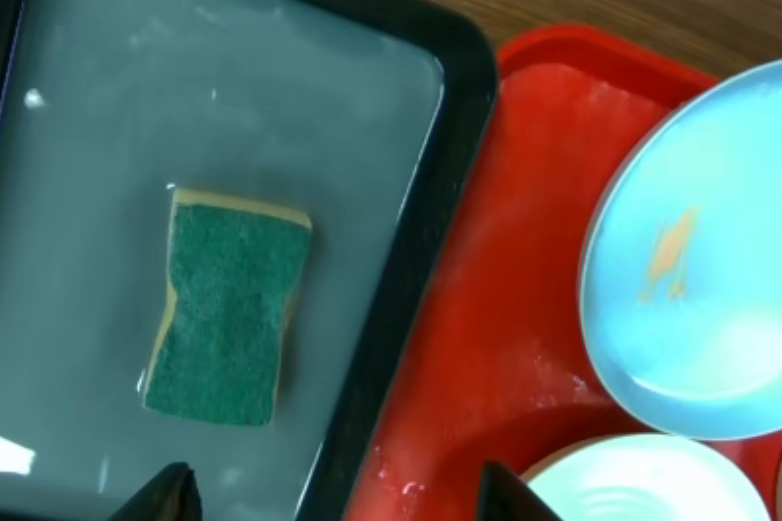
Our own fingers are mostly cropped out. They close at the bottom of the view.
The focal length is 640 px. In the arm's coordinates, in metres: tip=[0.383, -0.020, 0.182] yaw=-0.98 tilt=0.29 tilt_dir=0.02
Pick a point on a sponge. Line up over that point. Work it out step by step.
Sponge: at (240, 240)
Going straight down, the gripper lands at: (273, 268)
Error right in the picture ≈ -0.012 m
Error up in the picture ≈ 0.011 m
Picture right, in the arm's axes = (cos(yaw), sin(yaw)) = (cos(-0.98), sin(-0.98)) = (0.557, -0.830)
Picture up, in the arm's axes = (-sin(yaw), cos(yaw)) = (0.830, 0.557)
Move = error right × picture right + error up × picture up = -0.012 × (0.557, -0.830) + 0.011 × (0.830, 0.557) = (0.002, 0.016) m
Goal = tip + move = (0.383, -0.020) + (0.002, 0.016) = (0.385, -0.004) m
Distance to move = √(0.002² + 0.016²) = 0.016 m
Lined up before the move (within 0.02 m)? 0.016 < 0.02, so yes
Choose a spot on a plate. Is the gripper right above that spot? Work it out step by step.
Plate: at (781, 209)
Going straight down, the gripper lands at: (273, 268)
Error right in the picture ≈ 0.246 m
Error up in the picture ≈ 0.018 m
Picture right, in the arm's axes = (cos(yaw), sin(yaw)) = (cos(-0.98), sin(-0.98)) = (0.557, -0.830)
Picture up, in the arm's axes = (-sin(yaw), cos(yaw)) = (0.830, 0.557)
Move = error right × picture right + error up × picture up = 0.246 × (0.557, -0.830) + 0.018 × (0.830, 0.557) = (0.152, -0.194) m
Goal = tip + move = (0.383, -0.020) + (0.152, -0.194) = (0.535, -0.214) m
Distance to move = √(0.152² + (-0.194)²) = 0.246 m
Lined up (within 0.02 m)? 0.246 ≥ 0.02, so no
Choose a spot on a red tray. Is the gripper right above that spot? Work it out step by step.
Red tray: at (498, 398)
Going straight down, the gripper lands at: (273, 268)
Error right in the picture ≈ 0.111 m
Error up in the picture ≈ -0.075 m
Picture right, in the arm's axes = (cos(yaw), sin(yaw)) = (cos(-0.98), sin(-0.98)) = (0.557, -0.830)
Picture up, in the arm's axes = (-sin(yaw), cos(yaw)) = (0.830, 0.557)
Move = error right × picture right + error up × picture up = 0.111 × (0.557, -0.830) + (-0.075) × (0.830, 0.557) = (0.000, -0.134) m
Goal = tip + move = (0.383, -0.020) + (0.000, -0.134) = (0.383, -0.154) m
Distance to move = √(0.000² + (-0.134)²) = 0.134 m
Lined up (within 0.02 m)? 0.134 ≥ 0.02, so no
